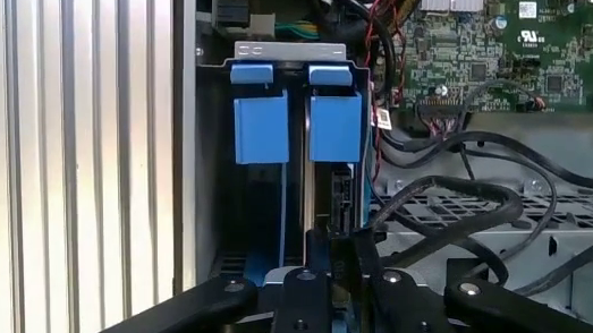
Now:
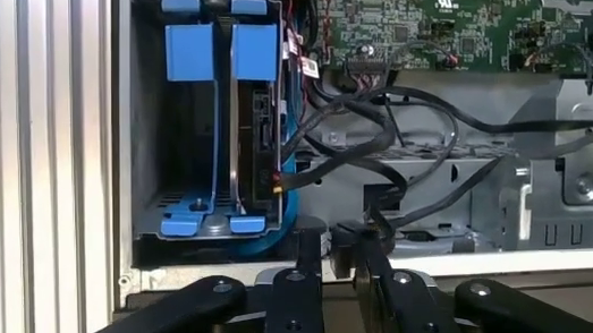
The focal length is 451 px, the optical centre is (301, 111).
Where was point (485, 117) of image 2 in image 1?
[574, 166]
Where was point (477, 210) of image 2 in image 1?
[580, 291]
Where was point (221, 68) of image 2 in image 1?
[293, 143]
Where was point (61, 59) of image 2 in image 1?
[108, 100]
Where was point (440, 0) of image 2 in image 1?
[523, 33]
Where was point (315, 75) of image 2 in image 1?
[388, 126]
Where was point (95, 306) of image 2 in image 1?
out of view
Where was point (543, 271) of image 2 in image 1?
out of view
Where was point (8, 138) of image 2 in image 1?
[53, 184]
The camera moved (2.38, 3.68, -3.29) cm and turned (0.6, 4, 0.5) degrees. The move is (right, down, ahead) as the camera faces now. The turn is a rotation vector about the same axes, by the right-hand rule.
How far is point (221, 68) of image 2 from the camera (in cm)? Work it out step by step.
Same point in image 1: (293, 143)
Lens distortion: small
Corrected for the turn = (293, 143) rotated by (-0.6, -4, -0.5) degrees = (262, 148)
Shift in y = 148 − 68 = 80 px
Pixels from centre = 148 − 111 = 37 px
Depth = (focal length × move down − pixels from centre × move ahead) ÷ shift = (451 × 3.68 − 37 × (-3.29)) ÷ 80 = (1659.68 − (-121.73)) ÷ 80 = 1781.41 ÷ 80 = 22.3 cm
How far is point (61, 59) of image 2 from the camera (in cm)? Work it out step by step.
Same point in image 1: (108, 100)
Lens distortion: small
Corrected for the turn = (108, 100) rotated by (-0.6, -4, -0.5) degrees = (70, 106)
Shift in y = 106 − 59 = 47 px
Pixels from centre = 106 − 111 = -5 px
Depth = (focal length × move down − pixels from centre × move ahead) ÷ shift = (451 × 3.68 − (-5) × (-3.29)) ÷ 47 = (1659.68 − 16.45) ÷ 47 = 1643.23 ÷ 47 = 35.0 cm
